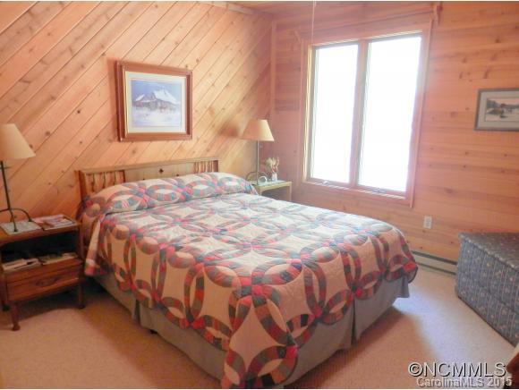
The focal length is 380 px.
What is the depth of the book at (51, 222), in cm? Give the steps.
Edges: (32, 219), (75, 223)
Real span ~ 31.0 cm
Span in the image = sqrt((75 - 32)**2 + (223 - 219)**2) = 43 px
Depth = focal length * real span / span in the image = 380 * 31.0 / 43 = 274.0 cm
